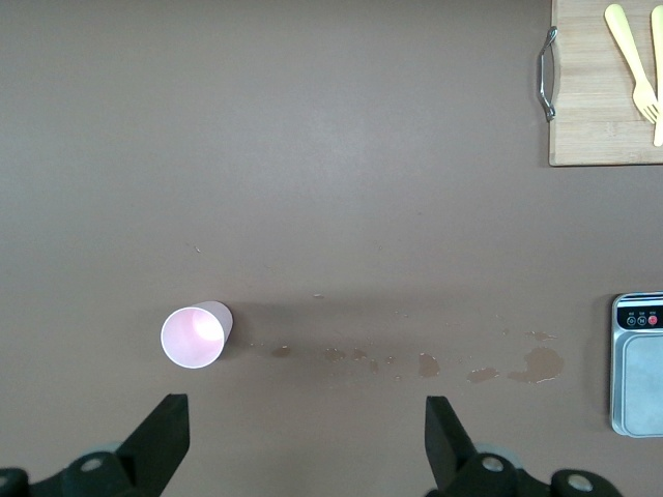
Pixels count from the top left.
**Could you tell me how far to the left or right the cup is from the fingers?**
Left: 18 cm.

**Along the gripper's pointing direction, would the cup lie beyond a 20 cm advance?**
Yes.

